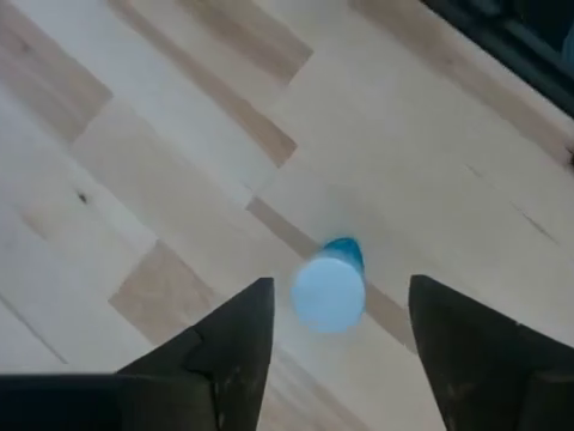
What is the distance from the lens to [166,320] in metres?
0.214

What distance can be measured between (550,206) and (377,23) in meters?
0.130

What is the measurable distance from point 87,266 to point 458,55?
230 millimetres

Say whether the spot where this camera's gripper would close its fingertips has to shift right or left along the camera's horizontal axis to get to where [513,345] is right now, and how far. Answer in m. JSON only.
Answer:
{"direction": "right", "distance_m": 0.022}

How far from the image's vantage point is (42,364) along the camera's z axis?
0.736ft

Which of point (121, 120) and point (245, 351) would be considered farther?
point (121, 120)

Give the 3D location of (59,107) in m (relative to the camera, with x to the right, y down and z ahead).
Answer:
(-0.129, -0.062, 0.227)

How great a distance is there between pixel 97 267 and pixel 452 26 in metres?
0.231

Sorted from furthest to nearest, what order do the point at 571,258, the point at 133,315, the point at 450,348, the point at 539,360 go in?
1. the point at 133,315
2. the point at 571,258
3. the point at 450,348
4. the point at 539,360

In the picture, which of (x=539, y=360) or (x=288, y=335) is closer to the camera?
(x=539, y=360)

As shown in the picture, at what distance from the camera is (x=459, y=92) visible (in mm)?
194

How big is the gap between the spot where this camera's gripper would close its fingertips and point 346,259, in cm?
1.4

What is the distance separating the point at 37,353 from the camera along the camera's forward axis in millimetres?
225

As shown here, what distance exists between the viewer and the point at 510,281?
0.615ft

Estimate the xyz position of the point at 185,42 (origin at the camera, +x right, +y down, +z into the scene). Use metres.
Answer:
(-0.055, -0.095, 0.217)

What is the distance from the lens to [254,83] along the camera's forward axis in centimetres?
21.1

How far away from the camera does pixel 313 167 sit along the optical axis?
20.4 centimetres

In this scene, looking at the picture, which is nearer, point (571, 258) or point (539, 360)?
point (539, 360)

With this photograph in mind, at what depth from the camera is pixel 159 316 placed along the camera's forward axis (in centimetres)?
21.5

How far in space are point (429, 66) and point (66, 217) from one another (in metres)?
0.215

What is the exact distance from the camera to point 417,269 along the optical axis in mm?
195

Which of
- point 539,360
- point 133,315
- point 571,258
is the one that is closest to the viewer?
point 539,360

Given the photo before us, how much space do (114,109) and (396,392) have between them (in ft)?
0.708

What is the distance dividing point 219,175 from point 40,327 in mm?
134

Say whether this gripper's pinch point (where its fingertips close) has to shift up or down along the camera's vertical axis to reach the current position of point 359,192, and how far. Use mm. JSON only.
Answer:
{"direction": "up", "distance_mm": 32}

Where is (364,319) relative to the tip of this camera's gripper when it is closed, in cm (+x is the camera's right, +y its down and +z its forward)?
(2.3, 3.3, 8.9)

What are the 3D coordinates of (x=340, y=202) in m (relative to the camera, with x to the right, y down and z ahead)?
(0.028, -0.007, 0.202)
